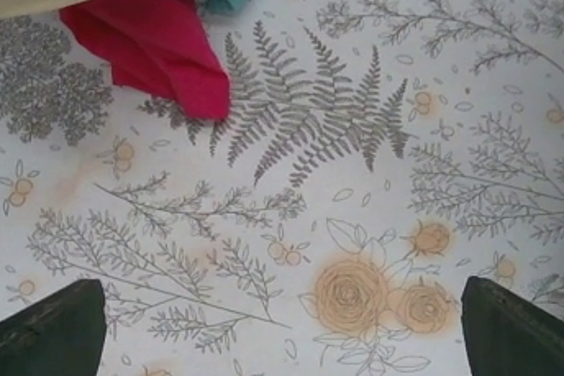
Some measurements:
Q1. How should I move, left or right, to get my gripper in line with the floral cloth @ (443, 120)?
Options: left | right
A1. right

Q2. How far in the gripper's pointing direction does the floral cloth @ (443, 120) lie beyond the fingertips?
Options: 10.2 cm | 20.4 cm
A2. 20.4 cm

